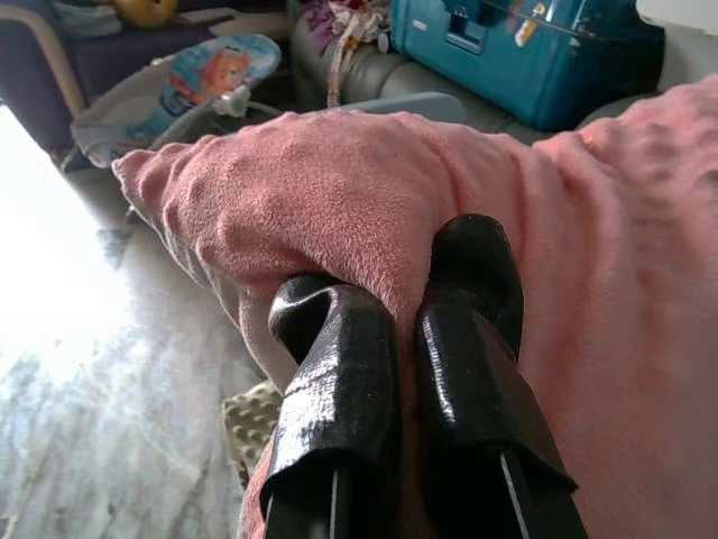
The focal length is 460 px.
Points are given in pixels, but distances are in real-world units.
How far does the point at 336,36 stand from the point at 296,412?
146.0 cm

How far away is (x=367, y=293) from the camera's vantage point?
8.3cm

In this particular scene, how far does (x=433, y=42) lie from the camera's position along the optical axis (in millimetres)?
1081

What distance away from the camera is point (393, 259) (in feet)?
0.279

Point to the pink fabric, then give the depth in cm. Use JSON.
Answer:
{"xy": [337, 191], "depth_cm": 9.9}

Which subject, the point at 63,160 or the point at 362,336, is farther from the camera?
the point at 63,160

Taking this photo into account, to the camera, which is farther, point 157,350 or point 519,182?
point 157,350

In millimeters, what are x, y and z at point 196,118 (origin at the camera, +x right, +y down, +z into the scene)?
(-474, -421, 1289)

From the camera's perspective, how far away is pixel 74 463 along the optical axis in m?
0.858

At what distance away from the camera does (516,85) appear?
91.4 centimetres

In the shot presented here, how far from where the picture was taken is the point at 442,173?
0.123 metres

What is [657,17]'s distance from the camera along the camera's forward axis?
67.9 centimetres

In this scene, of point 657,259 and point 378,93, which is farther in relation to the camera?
point 378,93

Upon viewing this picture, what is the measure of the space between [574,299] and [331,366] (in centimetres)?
8.1

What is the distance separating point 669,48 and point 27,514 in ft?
4.439

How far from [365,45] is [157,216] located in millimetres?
1294

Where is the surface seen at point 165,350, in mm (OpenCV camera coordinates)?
(-456, 193, 1044)

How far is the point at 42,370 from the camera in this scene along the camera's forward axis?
994 millimetres
